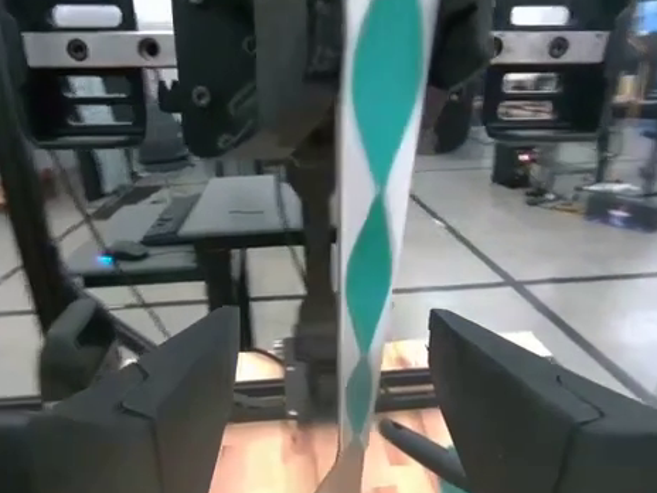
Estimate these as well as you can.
Camera-to-surface at (x=578, y=276) range in inches? 125
farther from camera: the surface at (x=261, y=383) than the surface at (x=605, y=272)? Return a boolean. False
From this vantage point, how far off is the surface at (x=65, y=71) in inches? 5
Which lies at a shorter distance from the camera: the surface at (x=271, y=452) or the surface at (x=562, y=316)? surface at (x=271, y=452)
Could you estimate how far the surface at (x=191, y=425) is from the camera in inches? 3
How far is the surface at (x=271, y=452) to the surface at (x=605, y=272) in inches? 128
